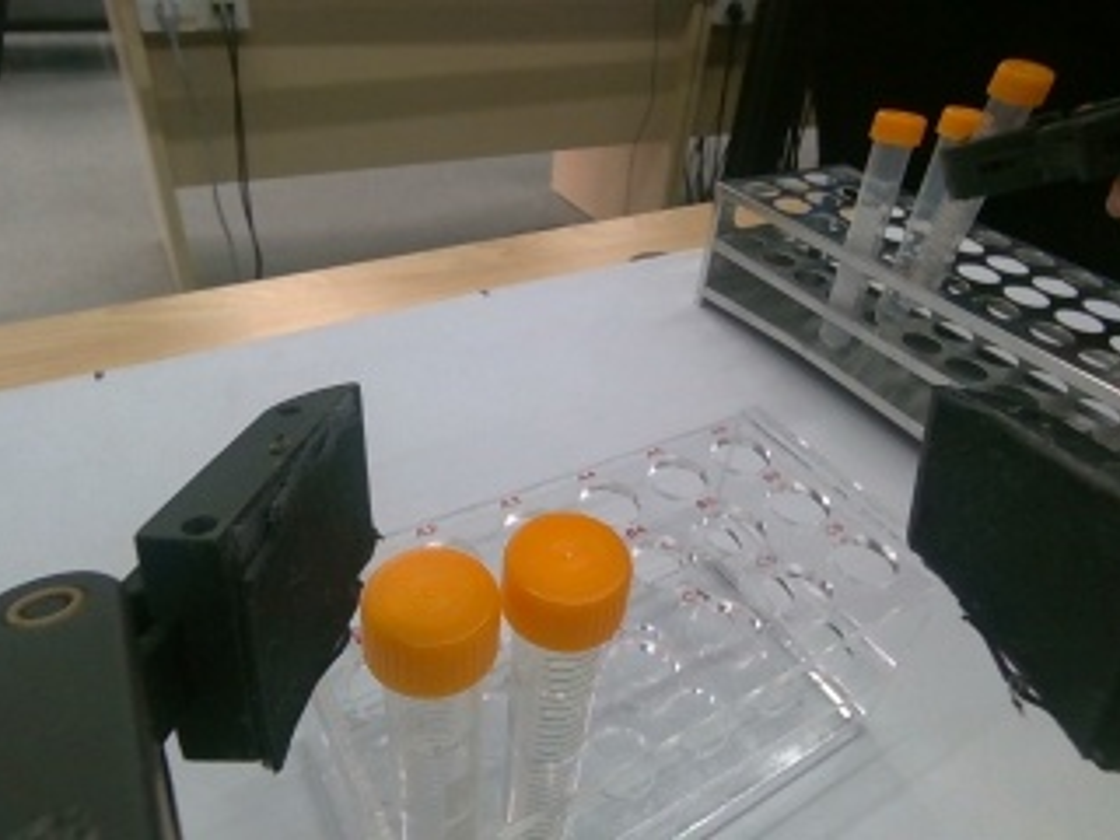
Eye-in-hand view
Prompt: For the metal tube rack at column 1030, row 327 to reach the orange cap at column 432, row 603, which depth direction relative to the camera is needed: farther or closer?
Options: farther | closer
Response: closer

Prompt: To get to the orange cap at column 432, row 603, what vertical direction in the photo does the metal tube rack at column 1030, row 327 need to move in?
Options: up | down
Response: down

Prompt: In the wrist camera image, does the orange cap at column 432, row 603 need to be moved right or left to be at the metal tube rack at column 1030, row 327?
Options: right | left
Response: right

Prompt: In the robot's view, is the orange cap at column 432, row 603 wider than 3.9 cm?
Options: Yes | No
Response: No

